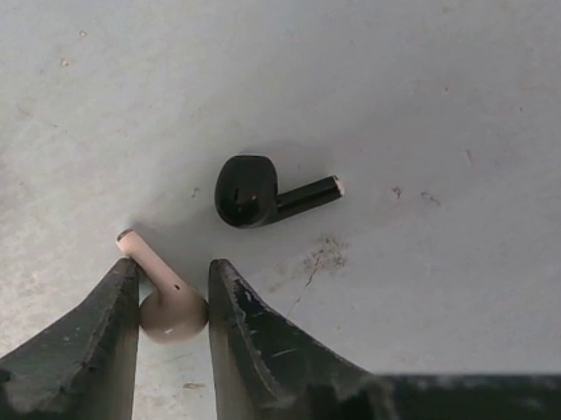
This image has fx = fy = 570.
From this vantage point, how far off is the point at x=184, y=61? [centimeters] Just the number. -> 13.5
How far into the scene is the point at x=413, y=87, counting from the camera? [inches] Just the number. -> 5.8
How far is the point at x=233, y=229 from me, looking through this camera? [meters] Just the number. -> 0.148
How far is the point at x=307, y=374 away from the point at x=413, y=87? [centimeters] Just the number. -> 9.0
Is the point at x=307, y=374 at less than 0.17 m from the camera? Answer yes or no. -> yes
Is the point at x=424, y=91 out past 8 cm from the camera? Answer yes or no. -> yes
